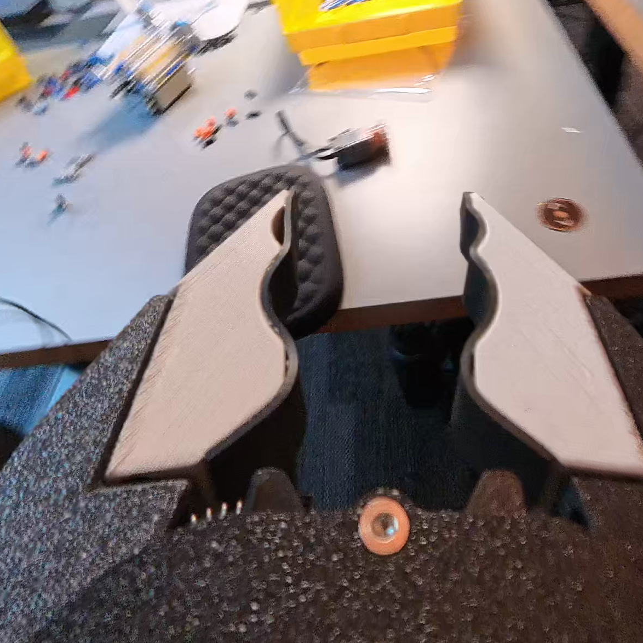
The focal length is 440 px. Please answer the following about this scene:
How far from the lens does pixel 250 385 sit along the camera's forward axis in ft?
0.258

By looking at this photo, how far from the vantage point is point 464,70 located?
0.438 m

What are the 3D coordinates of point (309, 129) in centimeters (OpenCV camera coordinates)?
(-1.2, -21.0, 45.6)

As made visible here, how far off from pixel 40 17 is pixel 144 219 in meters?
0.705

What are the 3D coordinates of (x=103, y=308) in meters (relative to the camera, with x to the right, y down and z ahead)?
(-0.176, -0.016, 0.400)

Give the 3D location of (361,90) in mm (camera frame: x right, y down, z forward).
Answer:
(47, -265, 466)

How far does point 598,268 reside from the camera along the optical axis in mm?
285

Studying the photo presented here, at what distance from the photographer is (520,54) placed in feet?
1.401

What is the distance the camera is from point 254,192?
39.5 centimetres

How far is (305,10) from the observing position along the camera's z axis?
1.765 ft

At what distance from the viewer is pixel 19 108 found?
0.650 metres

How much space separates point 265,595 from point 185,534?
0.012 metres

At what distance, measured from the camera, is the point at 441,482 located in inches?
36.35

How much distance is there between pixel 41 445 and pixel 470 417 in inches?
2.56

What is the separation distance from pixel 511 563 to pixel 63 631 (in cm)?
4.6

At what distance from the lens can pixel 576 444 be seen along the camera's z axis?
0.064 m
